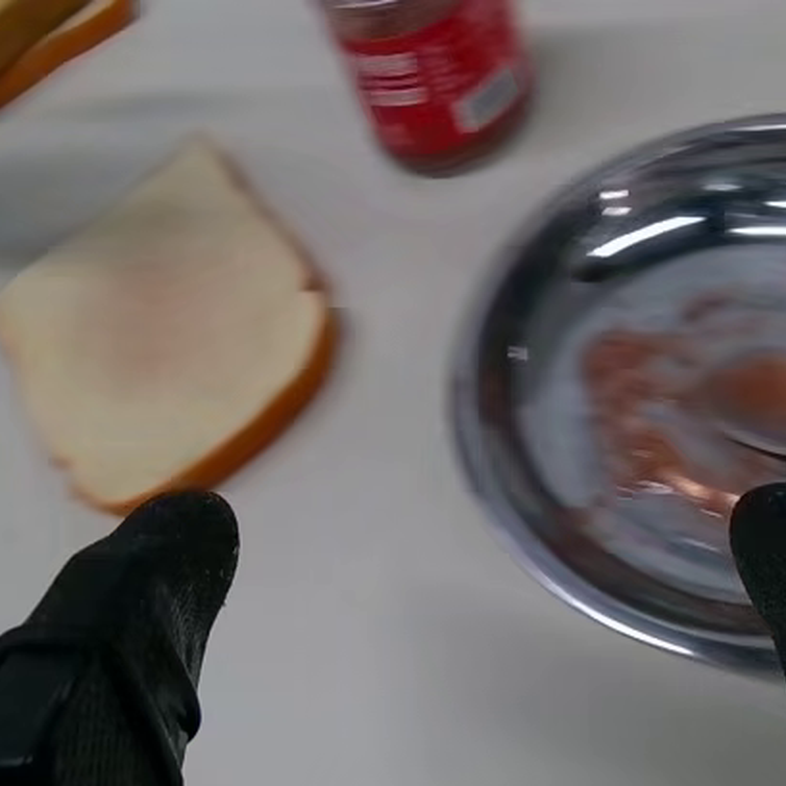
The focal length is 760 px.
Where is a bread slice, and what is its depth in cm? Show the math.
Position in the image: (168, 337)
Edge pixels: (42, 439), (291, 243)
Span in the image = √((291 − 42)² + (439 − 243)²) = 317 px
Actual span ≈ 10.2 cm
Depth = focal length × actual span ÷ span in the image = 760 × 10.2 ÷ 317 = 24.5 cm
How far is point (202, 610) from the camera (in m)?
0.089
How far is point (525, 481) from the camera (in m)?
0.180
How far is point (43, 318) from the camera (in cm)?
26.6
